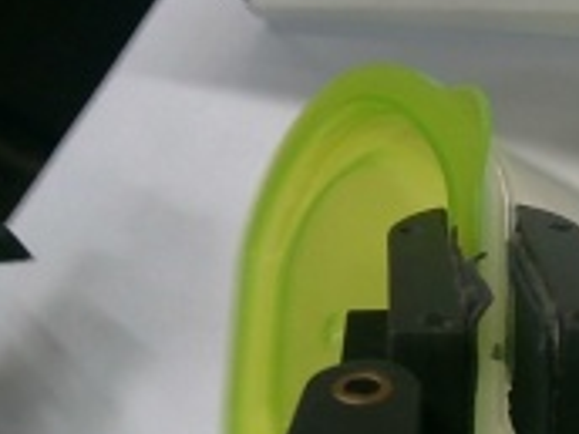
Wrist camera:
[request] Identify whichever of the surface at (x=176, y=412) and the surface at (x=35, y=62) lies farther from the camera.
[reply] The surface at (x=35, y=62)
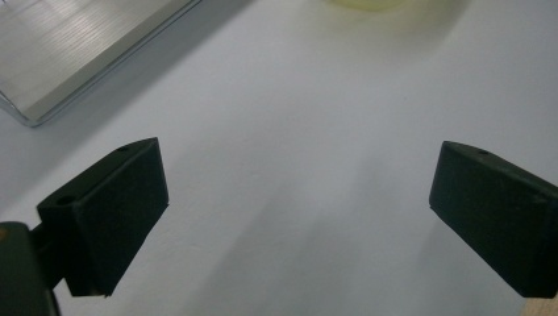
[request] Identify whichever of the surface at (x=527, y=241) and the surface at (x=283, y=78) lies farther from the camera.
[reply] The surface at (x=283, y=78)
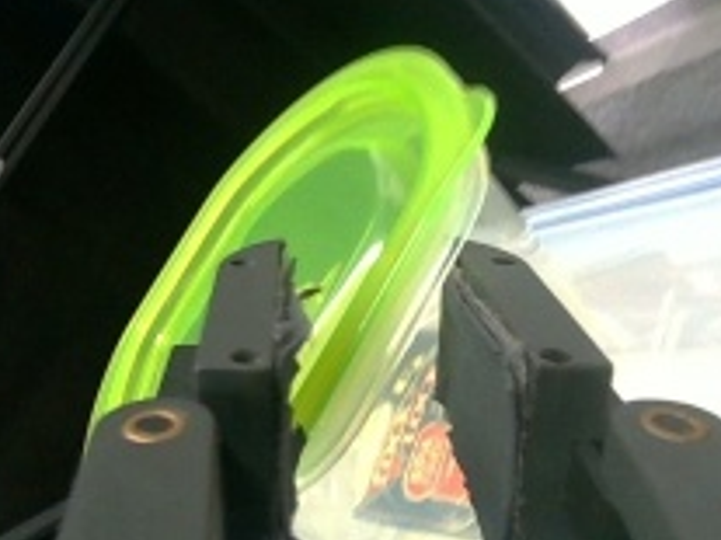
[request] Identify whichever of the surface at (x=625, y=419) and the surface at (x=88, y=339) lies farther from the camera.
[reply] The surface at (x=88, y=339)
